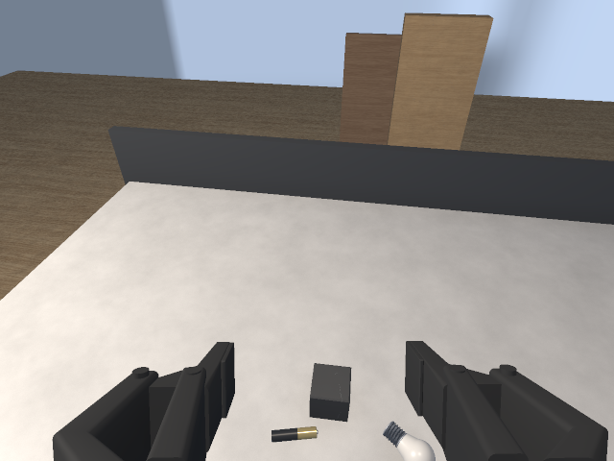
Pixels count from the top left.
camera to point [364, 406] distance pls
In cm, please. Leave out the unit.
40.3

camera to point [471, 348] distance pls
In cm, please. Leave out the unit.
46.2

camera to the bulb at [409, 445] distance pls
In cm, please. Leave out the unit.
34.8

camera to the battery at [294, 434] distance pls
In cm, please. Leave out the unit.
37.0

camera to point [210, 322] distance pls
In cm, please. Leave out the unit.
49.2

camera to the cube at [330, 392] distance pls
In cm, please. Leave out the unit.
37.4

